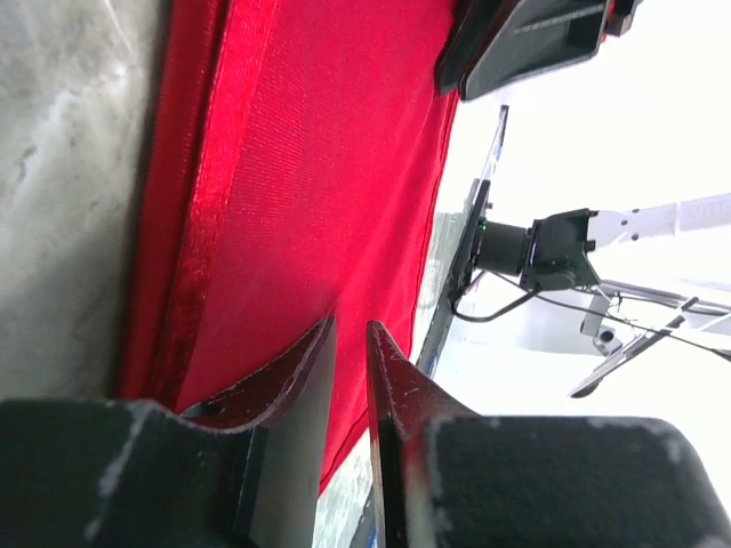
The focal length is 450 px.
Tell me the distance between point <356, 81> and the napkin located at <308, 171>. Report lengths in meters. about 0.036 metres
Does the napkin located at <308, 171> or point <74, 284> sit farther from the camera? the napkin located at <308, 171>
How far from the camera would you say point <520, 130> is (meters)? about 0.745 metres
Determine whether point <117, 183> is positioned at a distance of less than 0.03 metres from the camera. no
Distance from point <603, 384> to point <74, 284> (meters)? about 1.199 metres
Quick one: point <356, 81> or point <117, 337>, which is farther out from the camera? point <356, 81>
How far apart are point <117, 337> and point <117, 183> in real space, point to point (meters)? about 0.024 metres
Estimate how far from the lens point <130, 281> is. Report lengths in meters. about 0.070 metres
